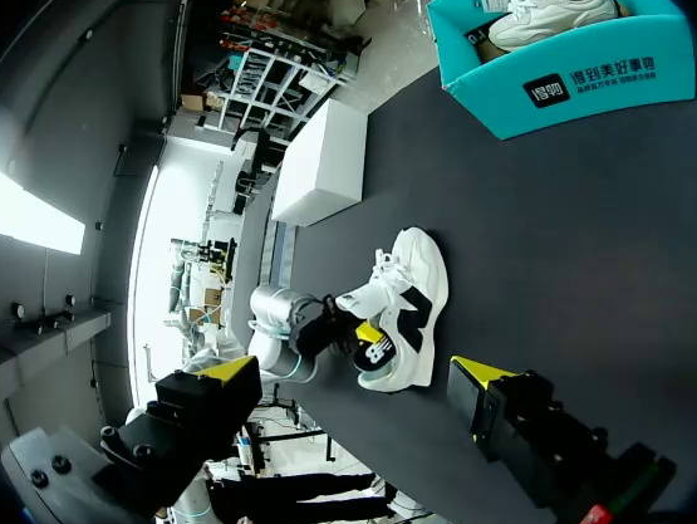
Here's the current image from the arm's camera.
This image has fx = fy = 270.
Q: Could you check if the spot at (420,432) is closer to the camera than 2.9 feet? True or false?
A: True.
Q: how about the spot at (212,307), is it farther than 6 feet from the camera
True or false?
A: True.
Q: is the spot at (236,226) closer than 7 feet to the camera
True or false?
A: False.
Q: Please compare the spot at (325,466) and the spot at (315,191) and say which is nearer to the camera. Answer in a sentence.
A: The spot at (315,191) is the nearer one.
Q: how far between the spot at (540,341) and the spot at (420,432)
Roughly is fine. Answer in a sentence.
A: I get 1 foot.
Q: How far into the scene is the spot at (132,313), counting from the camera? Roughly is fine. Tell me briefly.
A: Depth: 11 feet.
Q: What depth would a depth sensor at the camera report for the spot at (540,341)? Roughly is fine. Tell me briefly.
A: Roughly 1 foot.
